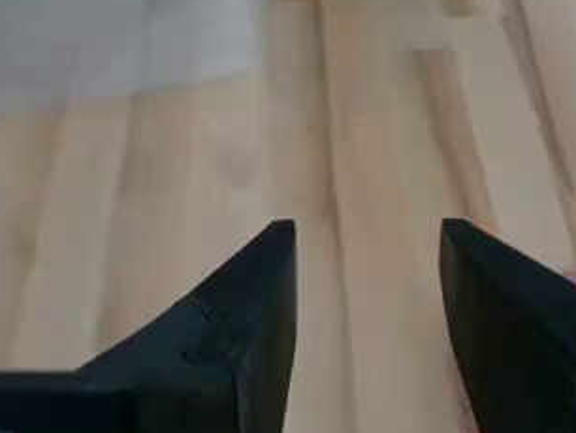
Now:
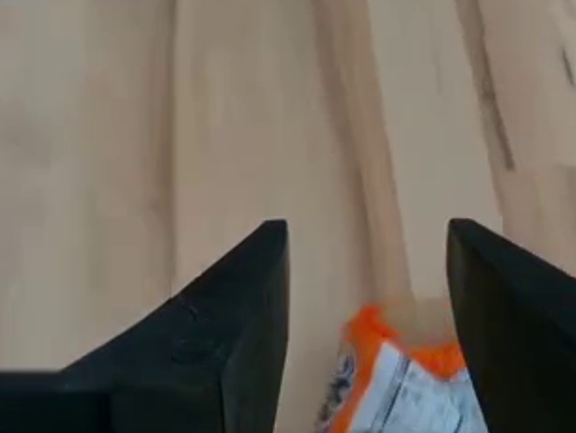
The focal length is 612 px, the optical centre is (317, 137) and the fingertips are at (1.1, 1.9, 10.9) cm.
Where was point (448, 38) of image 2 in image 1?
[520, 104]
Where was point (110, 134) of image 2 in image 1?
[289, 165]
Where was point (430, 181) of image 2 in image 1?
[515, 201]
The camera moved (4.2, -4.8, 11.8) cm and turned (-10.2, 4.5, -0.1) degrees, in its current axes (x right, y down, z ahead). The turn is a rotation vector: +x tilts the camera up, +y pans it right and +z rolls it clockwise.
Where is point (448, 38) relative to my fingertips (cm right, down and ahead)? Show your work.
In image 1: (520, 104)
Lens distortion: small
Without the rotation = (520, 104) rotated by (10.2, -4.5, 0.1) degrees = (472, -5)
Parallax in y = -5 - 38 = -43 px
Pixels from centre = -5 - 137 = -142 px
Depth = (focal length * move down - pixels from centre * move ahead) / parallax = (612 * (-4.8) - (-142) * 11.8) / (-43) = (-2937.6 - (-1675.6)) / (-43) = -1262 / (-43) = 29.3 cm
Right of the camera = (x - centre x) * depth / focal length = (448 - 317) * 29.3 / 612 = 6.3 cm
Down from the camera = (y - centre y) * depth / focal length = (38 - 137) * 29.3 / 612 = -4.7 cm
Offset = (right, down, depth) - fingertips = (6.3, -4.7, 29.3) - (1.1, 1.9, 10.9) = (5.2, -6.6, 18.4) cm
Between the fingers? no
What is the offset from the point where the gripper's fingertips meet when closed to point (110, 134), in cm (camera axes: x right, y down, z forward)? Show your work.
In image 1: (289, 165)
Lens distortion: small
Without the rotation = (289, 165) rotated by (10.2, -4.5, 0.1) degrees = (240, 55)
Parallax in x = 240 - 110 = 130 px
Pixels from centre = 240 - 317 = -77 px
Depth = (focal length * move right - pixels from centre * move ahead) / parallax = (612 * 4.2 - (-77) * 11.8) / 130 = (2570.4 - (-908.6)) / 130 = 3479 / 130 = 26.8 cm
Right of the camera = (x - centre x) * depth / focal length = (110 - 317) * 26.8 / 612 = -9.1 cm
Down from the camera = (y - centre y) * depth / focal length = (134 - 137) * 26.8 / 612 = -0.1 cm
Offset = (right, down, depth) - fingertips = (-9.1, -0.1, 26.8) - (1.1, 1.9, 10.9) = (-10.2, -2.0, 15.9) cm
Between the fingers? no
